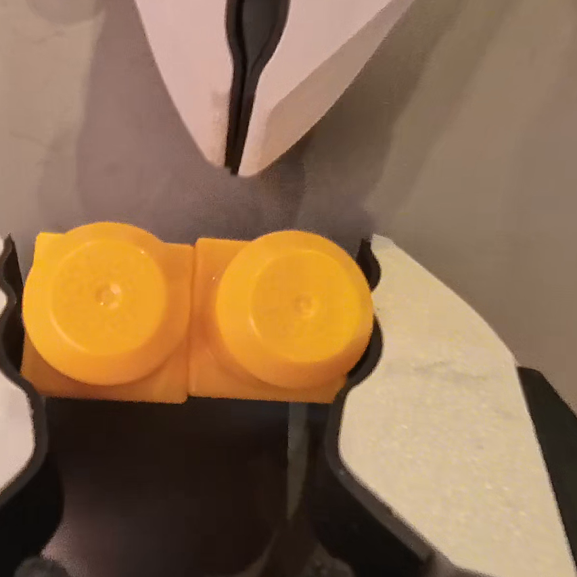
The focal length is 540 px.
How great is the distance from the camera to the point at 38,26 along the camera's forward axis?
0.146 metres

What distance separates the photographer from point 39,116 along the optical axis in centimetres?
14.2

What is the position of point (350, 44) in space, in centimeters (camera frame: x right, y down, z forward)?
(1.0, -4.5, 10.4)

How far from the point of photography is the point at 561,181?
0.576 ft

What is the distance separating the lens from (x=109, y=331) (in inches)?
3.14

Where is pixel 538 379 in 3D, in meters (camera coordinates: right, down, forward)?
(0.037, 0.014, 0.093)

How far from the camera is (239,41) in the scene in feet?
0.346

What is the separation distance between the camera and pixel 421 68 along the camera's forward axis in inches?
6.75

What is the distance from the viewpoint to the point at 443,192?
0.167 metres

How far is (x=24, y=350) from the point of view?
0.091m

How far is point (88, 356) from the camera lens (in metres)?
0.079
